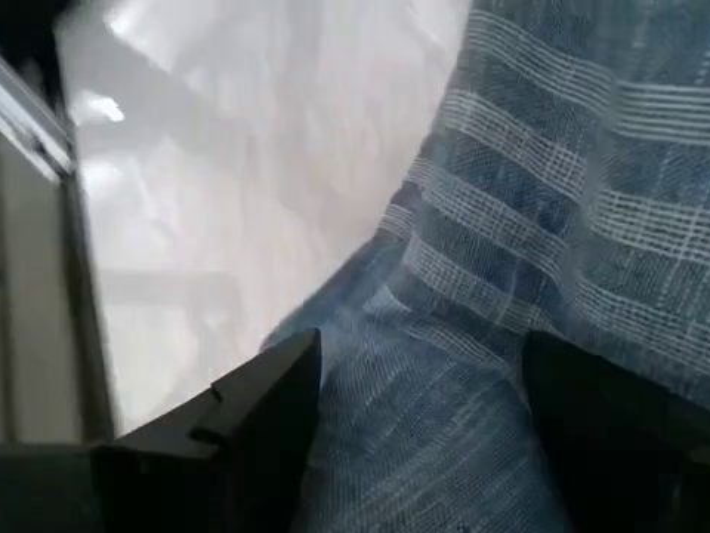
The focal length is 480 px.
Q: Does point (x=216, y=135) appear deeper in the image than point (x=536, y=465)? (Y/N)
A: Y
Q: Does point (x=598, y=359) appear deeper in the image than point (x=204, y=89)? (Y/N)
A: N
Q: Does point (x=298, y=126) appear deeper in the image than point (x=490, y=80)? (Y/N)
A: Y
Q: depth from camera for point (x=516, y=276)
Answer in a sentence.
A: The camera depth at point (x=516, y=276) is 10.4 cm.
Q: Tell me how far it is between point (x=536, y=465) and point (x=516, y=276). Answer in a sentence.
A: Point (x=536, y=465) and point (x=516, y=276) sit about 3.9 cm from each other.
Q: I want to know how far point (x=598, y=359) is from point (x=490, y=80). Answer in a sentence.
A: Point (x=598, y=359) and point (x=490, y=80) are 6.0 cm apart.
